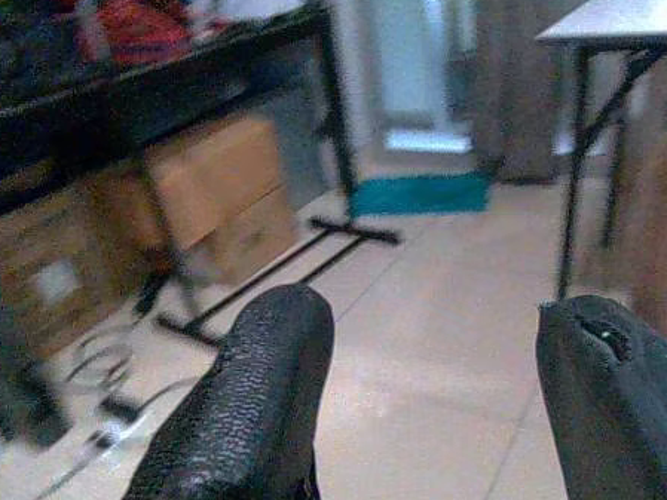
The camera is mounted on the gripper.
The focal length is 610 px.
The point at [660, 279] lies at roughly 0.563 metres from the camera.
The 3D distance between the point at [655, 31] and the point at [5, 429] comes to 1.458 metres.
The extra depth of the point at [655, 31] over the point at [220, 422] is 0.832 metres.
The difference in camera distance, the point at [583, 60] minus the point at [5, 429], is -0.362 metres.
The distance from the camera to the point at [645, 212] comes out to 0.610 metres.
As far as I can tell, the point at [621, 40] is 0.923 metres from the camera.
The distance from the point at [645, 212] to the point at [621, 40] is 0.443 metres.
